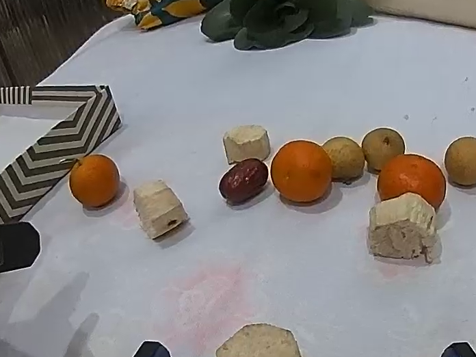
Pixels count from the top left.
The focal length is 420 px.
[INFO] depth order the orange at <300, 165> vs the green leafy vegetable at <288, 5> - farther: The green leafy vegetable
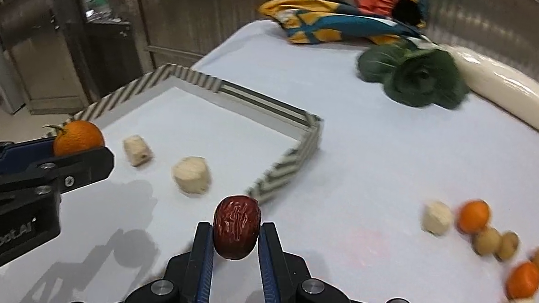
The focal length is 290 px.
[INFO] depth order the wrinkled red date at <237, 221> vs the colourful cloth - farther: The colourful cloth
